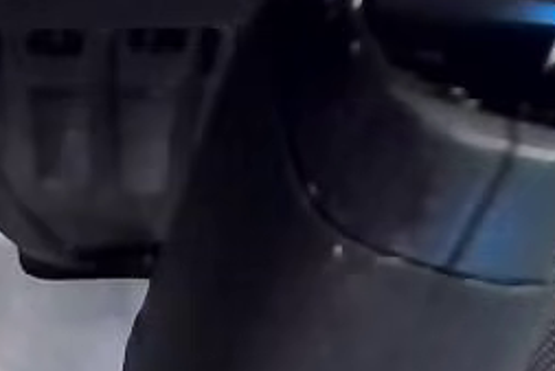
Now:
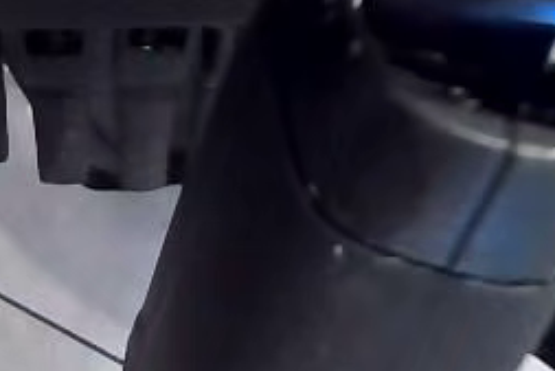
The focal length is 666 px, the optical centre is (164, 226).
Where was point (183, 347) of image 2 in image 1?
on the gripper
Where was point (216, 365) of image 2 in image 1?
on the gripper
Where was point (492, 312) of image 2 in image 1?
on the gripper
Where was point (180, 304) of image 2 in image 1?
on the gripper
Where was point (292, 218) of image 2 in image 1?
on the gripper
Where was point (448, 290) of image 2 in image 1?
on the gripper
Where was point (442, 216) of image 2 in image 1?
on the gripper
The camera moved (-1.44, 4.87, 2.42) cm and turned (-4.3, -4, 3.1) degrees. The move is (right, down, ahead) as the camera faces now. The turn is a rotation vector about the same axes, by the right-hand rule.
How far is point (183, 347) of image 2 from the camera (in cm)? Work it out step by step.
Same point in image 1: it moves with the camera, so can't triangulate
Estimated depth ≈ 6.2 cm
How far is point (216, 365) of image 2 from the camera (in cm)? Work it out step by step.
Same point in image 1: it moves with the camera, so can't triangulate
Estimated depth ≈ 5.9 cm
